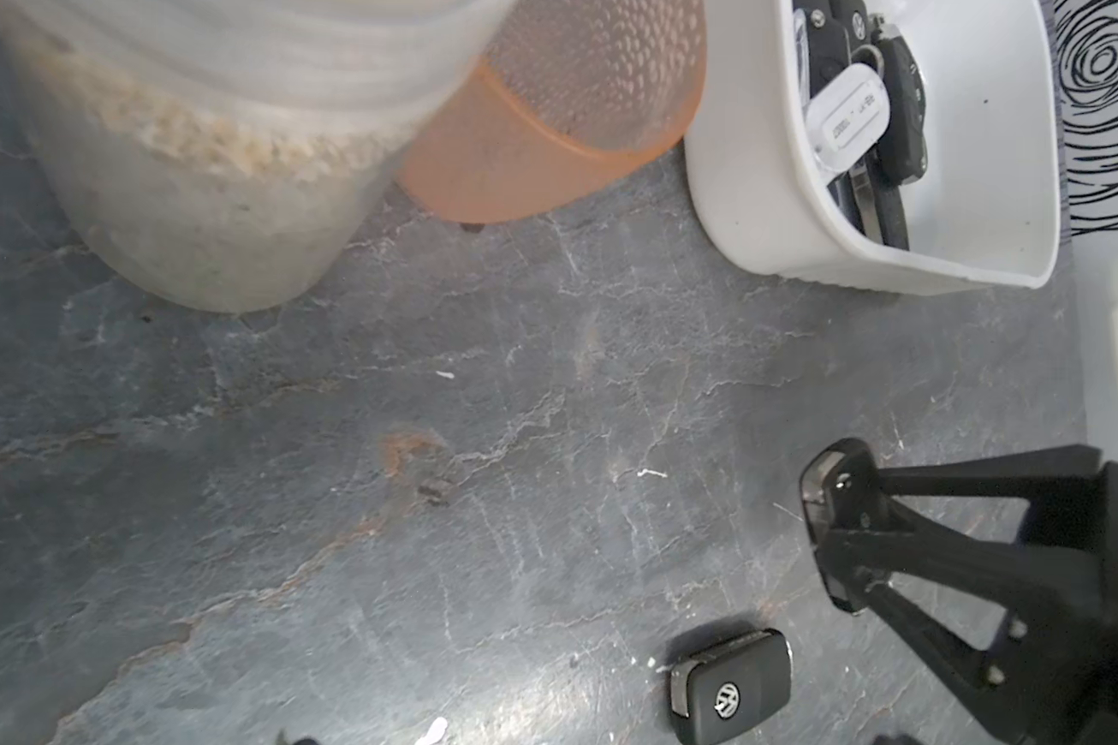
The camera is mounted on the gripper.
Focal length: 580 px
1. Can the hand, opened 2 centimetres, get around the car key @ (728, 686)? True or false?
false
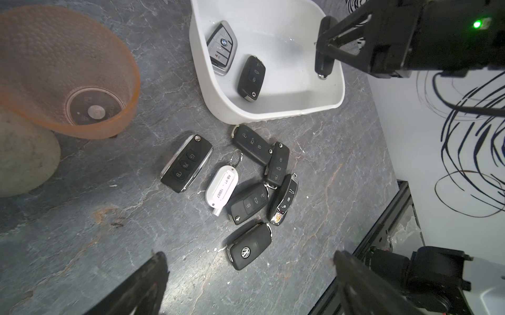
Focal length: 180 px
2. Can the hand, opened 5 centimetres, get around the black car key @ (253, 242)? True or false?
true
